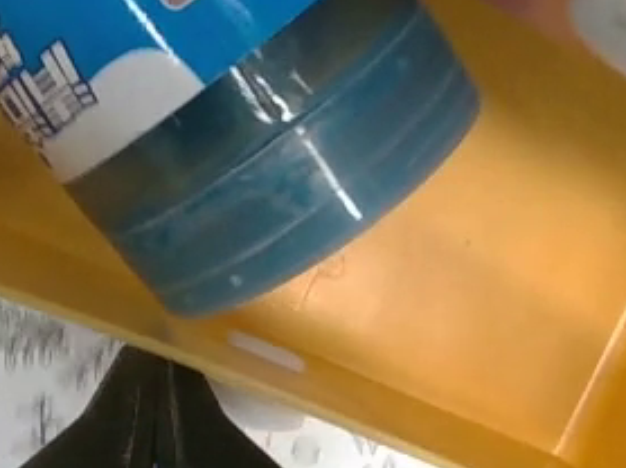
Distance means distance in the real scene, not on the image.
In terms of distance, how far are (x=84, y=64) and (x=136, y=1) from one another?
10 millimetres

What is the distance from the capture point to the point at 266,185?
0.369ft

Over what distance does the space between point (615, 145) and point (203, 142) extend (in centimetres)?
12.5

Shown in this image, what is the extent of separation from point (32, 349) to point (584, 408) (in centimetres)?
12.4

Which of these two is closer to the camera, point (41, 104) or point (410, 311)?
point (41, 104)

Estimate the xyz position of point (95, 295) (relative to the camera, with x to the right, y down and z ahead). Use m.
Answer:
(-0.036, 0.010, 0.144)

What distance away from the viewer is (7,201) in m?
0.17

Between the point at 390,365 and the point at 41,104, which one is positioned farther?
the point at 390,365

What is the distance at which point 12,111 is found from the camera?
0.387ft

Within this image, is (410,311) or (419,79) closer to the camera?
(419,79)

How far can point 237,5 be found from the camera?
0.358ft

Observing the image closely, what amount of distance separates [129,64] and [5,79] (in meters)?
0.02

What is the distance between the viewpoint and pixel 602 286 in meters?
0.21

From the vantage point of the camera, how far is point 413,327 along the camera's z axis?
0.658ft

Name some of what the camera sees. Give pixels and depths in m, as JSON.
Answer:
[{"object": "tin", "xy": [188, 82], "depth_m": 0.109}]

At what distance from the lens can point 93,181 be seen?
0.383 ft

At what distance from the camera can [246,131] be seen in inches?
4.36

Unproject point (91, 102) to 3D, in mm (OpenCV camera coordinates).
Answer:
(-28, -17, 111)
